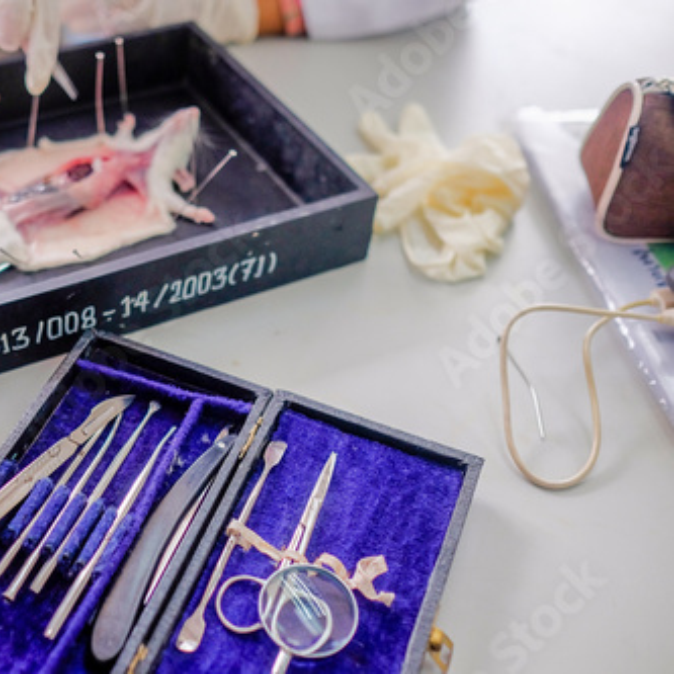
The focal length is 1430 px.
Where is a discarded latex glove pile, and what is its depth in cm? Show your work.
Pixel: (442, 193)
Edges: (361, 120), (500, 245)
Span in pixels = √((500 − 361)² + (245 − 120)²) = 187 px
Physical span ≈ 10.5 cm
Distance = focal length × physical span / span in pixels = 1430 × 10.5 / 187 = 80.3 cm
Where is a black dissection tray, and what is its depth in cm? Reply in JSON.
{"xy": [148, 276], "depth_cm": 70.8}
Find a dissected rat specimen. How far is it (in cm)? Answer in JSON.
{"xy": [71, 197], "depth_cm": 78.1}
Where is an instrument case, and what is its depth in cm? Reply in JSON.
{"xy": [201, 405], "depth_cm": 66.5}
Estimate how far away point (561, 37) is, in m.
0.987
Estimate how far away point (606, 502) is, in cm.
66.6
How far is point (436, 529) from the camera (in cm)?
62.8
